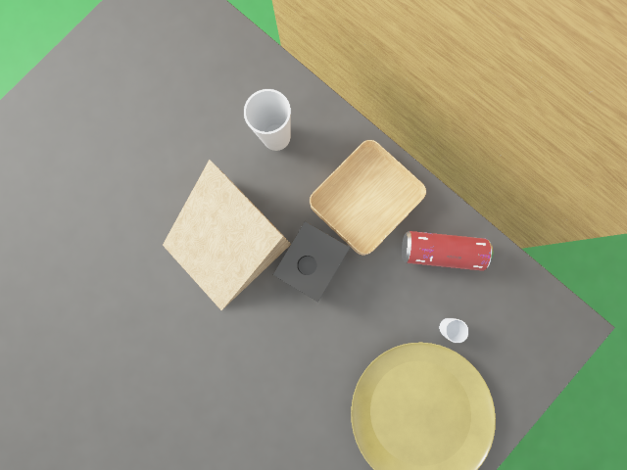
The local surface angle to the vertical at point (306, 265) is 90°.
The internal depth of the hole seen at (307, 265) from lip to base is 2.3 cm.
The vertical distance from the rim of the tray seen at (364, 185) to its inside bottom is 2.8 cm.
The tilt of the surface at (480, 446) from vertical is 67°.
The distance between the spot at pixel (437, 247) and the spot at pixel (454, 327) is 14.4 cm.
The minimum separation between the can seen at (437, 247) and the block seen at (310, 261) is 9.1 cm.
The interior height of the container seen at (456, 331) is 3.1 cm.
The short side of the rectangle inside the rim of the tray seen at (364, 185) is 13.7 cm.
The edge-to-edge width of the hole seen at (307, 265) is 3.1 cm.
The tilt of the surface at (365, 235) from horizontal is 0°.
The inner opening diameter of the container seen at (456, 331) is 3.4 cm.
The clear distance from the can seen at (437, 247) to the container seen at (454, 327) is 8.2 cm.
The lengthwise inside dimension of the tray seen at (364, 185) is 15.5 cm.
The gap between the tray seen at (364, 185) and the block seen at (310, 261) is 0.7 cm.
